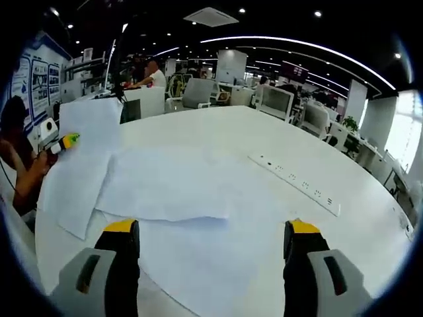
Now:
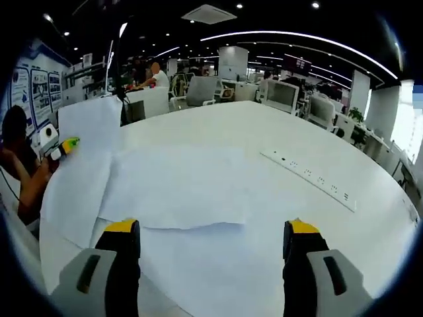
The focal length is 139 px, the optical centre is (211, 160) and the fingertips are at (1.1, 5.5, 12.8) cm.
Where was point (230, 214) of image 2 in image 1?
[215, 210]
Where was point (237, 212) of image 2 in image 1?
[222, 208]
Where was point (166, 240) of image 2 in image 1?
[155, 231]
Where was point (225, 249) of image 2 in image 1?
[209, 241]
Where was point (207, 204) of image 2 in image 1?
[195, 200]
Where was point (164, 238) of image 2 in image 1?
[154, 228]
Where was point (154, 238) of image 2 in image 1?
[145, 229]
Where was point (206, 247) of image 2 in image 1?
[192, 238]
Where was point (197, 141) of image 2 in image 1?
[190, 143]
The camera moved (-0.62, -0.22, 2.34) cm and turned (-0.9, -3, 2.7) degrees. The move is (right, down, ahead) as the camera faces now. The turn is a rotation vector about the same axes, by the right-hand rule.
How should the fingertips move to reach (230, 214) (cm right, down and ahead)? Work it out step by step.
Same point in image 1: (215, 210)
Lens distortion: small
Corrected for the turn = (215, 210) rotated by (0.9, 3, -2.7) degrees = (225, 207)
Disparity in y = 207 - 214 = -7 px, too small to triangulate
Estimated depth ≈ 19.1 cm
Right of the camera ≈ 2.7 cm
Down from the camera ≈ 8.0 cm
Offset = (right, down, depth) - fingertips = (2.7, 8.0, 19.1) - (1.1, 5.5, 12.8) = (1.6, 2.5, 6.3) cm
Between the fingers? no
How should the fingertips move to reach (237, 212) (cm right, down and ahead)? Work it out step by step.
Same point in image 1: (222, 208)
Lens distortion: small
Corrected for the turn = (222, 208) rotated by (0.9, 3, -2.7) degrees = (231, 205)
Disparity in y = 205 - 212 = -7 px, too small to triangulate
Estimated depth ≈ 19.5 cm
Right of the camera ≈ 3.9 cm
Down from the camera ≈ 7.7 cm
Offset = (right, down, depth) - fingertips = (3.9, 7.7, 19.5) - (1.1, 5.5, 12.8) = (2.8, 2.2, 6.7) cm
Between the fingers? no
